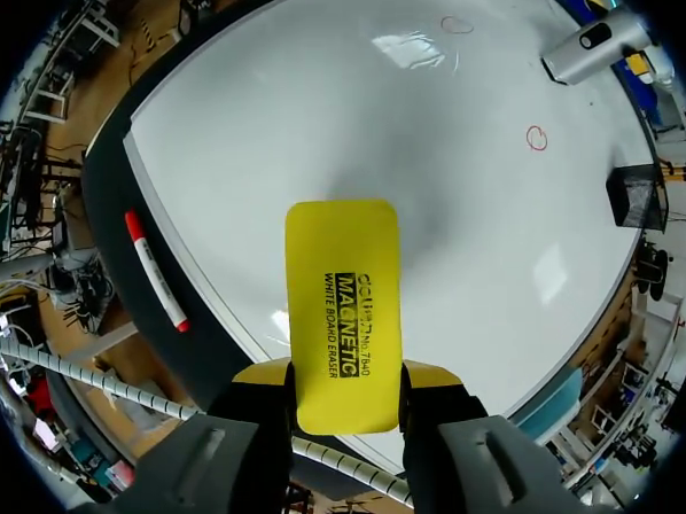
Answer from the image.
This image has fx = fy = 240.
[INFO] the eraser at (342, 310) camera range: 3.4 inches.
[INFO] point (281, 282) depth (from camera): 7.5 inches.
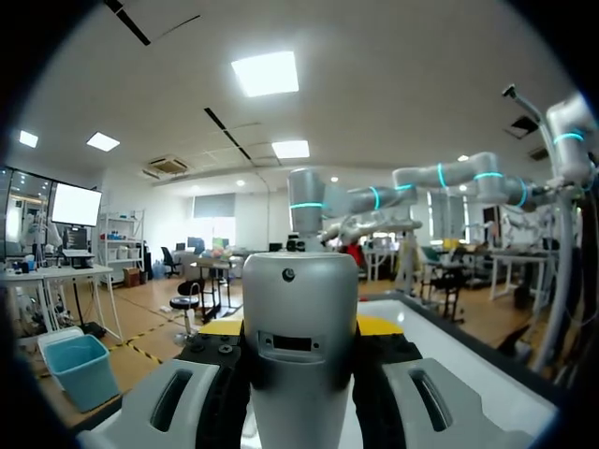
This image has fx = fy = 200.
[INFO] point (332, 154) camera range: 139.5 inches.
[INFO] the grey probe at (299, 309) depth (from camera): 2.7 inches.
